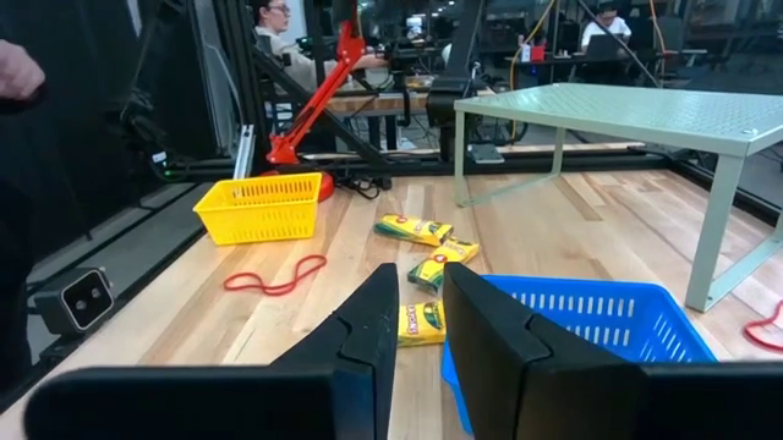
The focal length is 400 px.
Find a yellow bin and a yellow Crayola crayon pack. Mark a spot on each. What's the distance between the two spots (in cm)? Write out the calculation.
Yellow bin: at (253, 209), depth ≈ 49.7 cm
Yellow Crayola crayon pack: at (422, 319), depth ≈ 33.2 cm
Offset across the image ≈ 21.9 cm
Depth offset = 49.7 − 33.2 = 16.5 cm
Distance = √(offset across the image² + depth offset²) = √(21.9² + 16.5²) = 27.4 cm
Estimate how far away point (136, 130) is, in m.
0.743
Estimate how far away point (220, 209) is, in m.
0.492
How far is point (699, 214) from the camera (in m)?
0.516
